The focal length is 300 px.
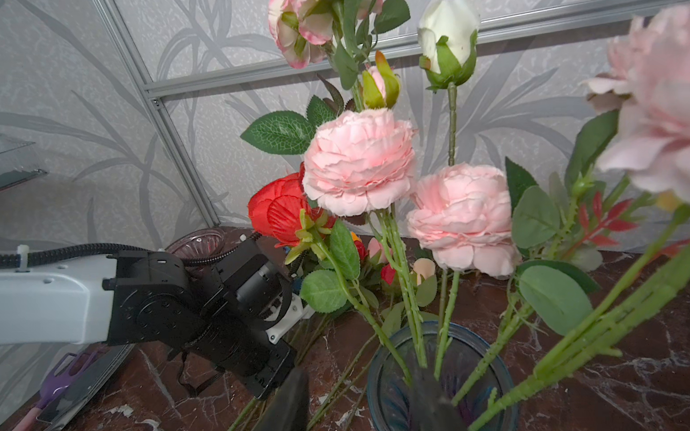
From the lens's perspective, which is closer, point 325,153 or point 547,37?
point 325,153

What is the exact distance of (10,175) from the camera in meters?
0.539

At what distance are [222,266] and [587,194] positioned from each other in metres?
0.334

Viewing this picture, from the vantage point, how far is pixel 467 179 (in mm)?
179

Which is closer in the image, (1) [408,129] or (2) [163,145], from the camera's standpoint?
(1) [408,129]

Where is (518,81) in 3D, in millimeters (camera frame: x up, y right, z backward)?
(211, 293, -491)

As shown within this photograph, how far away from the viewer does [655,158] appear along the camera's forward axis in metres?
0.074

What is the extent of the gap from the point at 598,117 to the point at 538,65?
41.4 cm

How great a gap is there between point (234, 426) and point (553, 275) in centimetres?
46.8

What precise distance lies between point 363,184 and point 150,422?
21.41 inches

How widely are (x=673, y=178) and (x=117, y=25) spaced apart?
989 mm

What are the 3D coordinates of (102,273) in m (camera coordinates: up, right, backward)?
(-0.046, -0.210, -0.271)

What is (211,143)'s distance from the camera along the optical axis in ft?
2.750

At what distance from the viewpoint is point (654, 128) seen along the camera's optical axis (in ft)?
0.251

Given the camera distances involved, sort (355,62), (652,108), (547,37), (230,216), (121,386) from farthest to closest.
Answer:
(230,216), (121,386), (547,37), (355,62), (652,108)

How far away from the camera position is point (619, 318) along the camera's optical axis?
0.134 m

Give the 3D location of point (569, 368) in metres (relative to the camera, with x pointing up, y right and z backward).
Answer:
(-0.072, 0.113, -0.147)

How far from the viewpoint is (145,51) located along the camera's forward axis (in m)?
0.755

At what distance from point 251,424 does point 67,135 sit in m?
0.690

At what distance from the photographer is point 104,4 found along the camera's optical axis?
699mm

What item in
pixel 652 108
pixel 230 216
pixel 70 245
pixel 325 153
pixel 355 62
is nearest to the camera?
pixel 652 108

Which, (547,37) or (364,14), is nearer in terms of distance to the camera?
(364,14)

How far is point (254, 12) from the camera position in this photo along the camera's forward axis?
0.604 meters
